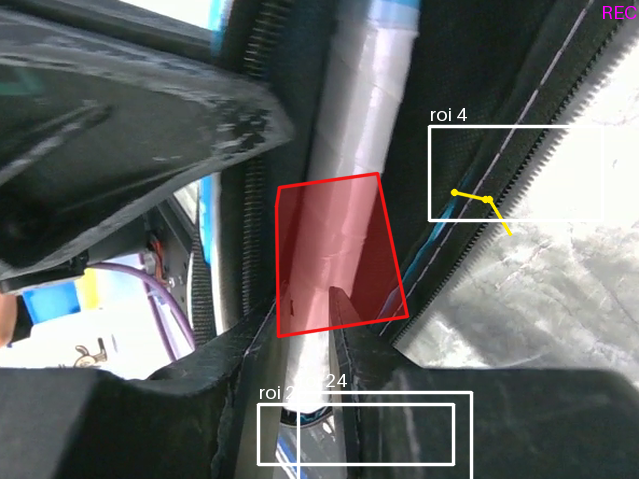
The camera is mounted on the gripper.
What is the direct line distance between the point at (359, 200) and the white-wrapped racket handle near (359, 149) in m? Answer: approx. 0.017 m
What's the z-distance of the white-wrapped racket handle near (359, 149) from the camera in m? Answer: approx. 0.124 m
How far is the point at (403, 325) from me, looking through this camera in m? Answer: approx. 0.172 m
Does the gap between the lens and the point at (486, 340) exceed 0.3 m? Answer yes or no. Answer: no
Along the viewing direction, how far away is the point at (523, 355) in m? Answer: approx. 0.132 m
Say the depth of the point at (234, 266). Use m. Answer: approx. 0.126 m
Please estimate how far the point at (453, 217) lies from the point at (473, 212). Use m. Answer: approx. 0.008 m
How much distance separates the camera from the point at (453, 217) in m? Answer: approx. 0.142 m
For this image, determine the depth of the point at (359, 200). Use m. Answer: approx. 0.134 m
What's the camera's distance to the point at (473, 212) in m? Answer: approx. 0.136 m
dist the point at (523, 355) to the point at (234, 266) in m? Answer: approx. 0.094 m
